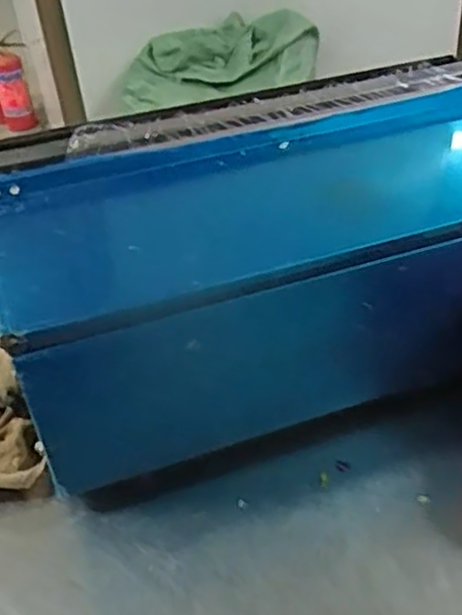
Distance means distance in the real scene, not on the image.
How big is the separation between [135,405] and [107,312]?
0.075m

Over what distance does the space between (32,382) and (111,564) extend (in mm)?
147

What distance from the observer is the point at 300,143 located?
0.634 m

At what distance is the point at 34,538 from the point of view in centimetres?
52.5

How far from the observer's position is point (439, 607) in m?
0.453

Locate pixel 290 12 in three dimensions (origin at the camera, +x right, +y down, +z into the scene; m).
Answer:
(0.194, -0.951, 2.301)

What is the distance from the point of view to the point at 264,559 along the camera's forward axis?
0.493 m

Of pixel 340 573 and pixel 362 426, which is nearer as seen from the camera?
pixel 340 573

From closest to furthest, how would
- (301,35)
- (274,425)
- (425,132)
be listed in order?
1. (274,425)
2. (425,132)
3. (301,35)

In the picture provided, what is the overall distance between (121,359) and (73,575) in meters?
0.158

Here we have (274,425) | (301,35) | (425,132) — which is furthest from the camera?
(301,35)

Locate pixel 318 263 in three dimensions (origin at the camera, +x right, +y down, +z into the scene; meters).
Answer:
(0.060, -0.030, 0.486)

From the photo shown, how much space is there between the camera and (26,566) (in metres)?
0.507

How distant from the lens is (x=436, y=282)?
542 millimetres

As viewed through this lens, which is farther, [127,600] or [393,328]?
[393,328]

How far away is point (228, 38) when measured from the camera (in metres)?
2.353

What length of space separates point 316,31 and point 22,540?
2135mm

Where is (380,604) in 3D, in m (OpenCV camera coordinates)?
(0.098, 0.194, 0.460)

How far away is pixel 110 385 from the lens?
47.9 centimetres

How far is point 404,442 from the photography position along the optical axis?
1.896 feet

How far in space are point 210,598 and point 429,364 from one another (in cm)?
25.6

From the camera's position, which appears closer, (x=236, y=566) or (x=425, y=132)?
(x=236, y=566)

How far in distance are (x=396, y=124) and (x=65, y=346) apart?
39.1 cm
